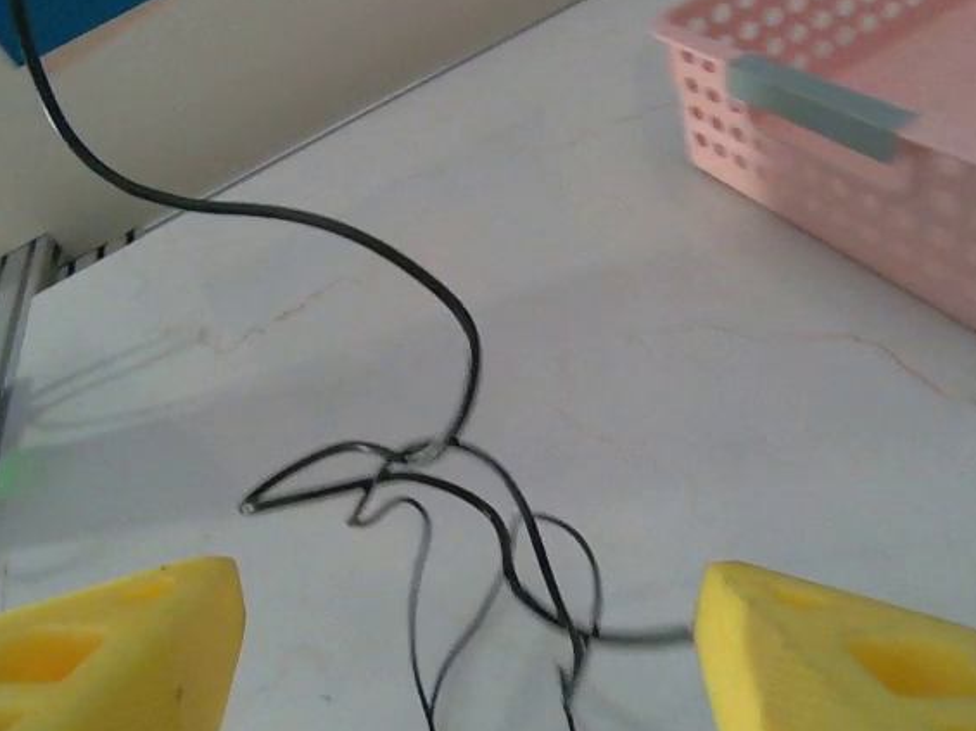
1. Suppose the image is mirrored across its vertical midline. Is the pink basket at (902, 82) then left or right of centre?
A. left
B. right
A
2. Should an alarm that triggers when the grey handle is right of the gripper in the camera view stay silent?
A. no
B. yes
A
3. Facing the lens head-on, would the grey handle be off to your right or left?
A. left
B. right
A
